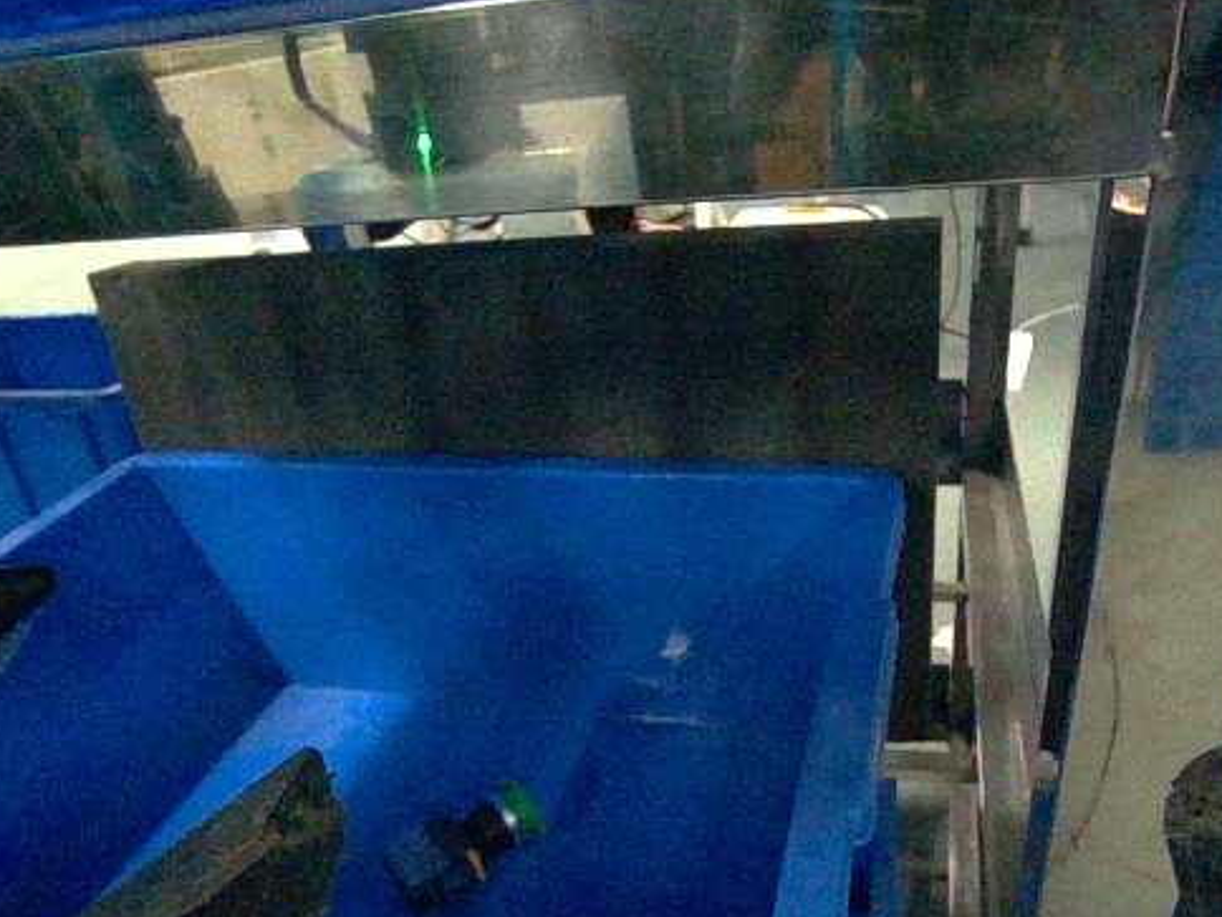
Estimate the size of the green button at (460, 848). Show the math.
True span ≈ 7.3 cm
Opposite edges: (398, 883), (533, 808)
Apparent span = √((533 - 398)² + (883 - 808)²) = 154 px
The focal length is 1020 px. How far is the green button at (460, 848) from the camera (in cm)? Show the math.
Depth = focal length × true span / apparent span = 1020 × 7.3 / 154 = 48.4 cm
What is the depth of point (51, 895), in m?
0.542
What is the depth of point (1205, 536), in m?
0.206
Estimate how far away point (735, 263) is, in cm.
46.9
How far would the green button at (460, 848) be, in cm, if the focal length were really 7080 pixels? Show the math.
Depth = focal length × true span / apparent span = 7080 × 7.3 / 154 = 335.6 cm
